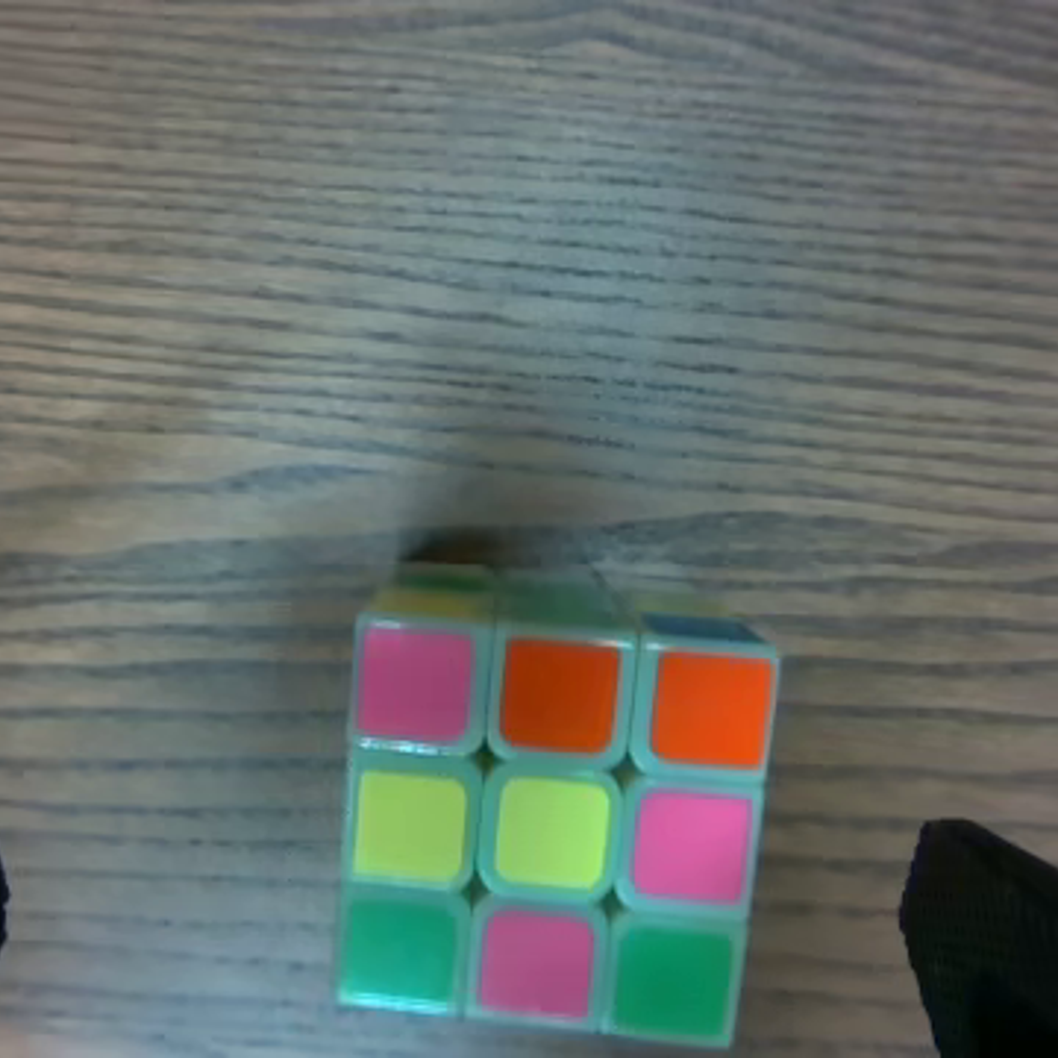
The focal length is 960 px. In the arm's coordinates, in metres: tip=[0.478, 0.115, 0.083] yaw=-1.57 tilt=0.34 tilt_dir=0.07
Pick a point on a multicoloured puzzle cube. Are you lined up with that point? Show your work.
Multicoloured puzzle cube: pixel (559, 706)
Where the gripper would land: (444, 767)
Offset right in the image ≈ 0.015 m
Offset up in the image ≈ 0.008 m
Image right, in the arm's axes = (cos(yaw), sin(yaw)) = (cos(-1.57), sin(-1.57)) = (0.001, -1.000)
Image up, in the arm's axes = (-sin(yaw), cos(yaw)) = (1.000, 0.001)
Move = offset right × image right + offset up × image up = 0.015 × (0.001, -1.000) + 0.008 × (1.000, 0.001) = (0.008, -0.015) m
Target = tip + move = (0.478, 0.115) + (0.008, -0.015) = (0.486, 0.100) m
Distance to move = √(0.008² + (-0.015)²) = 0.017 m
Lined up (within 0.02 m)? 0.017 < 0.02, so yes
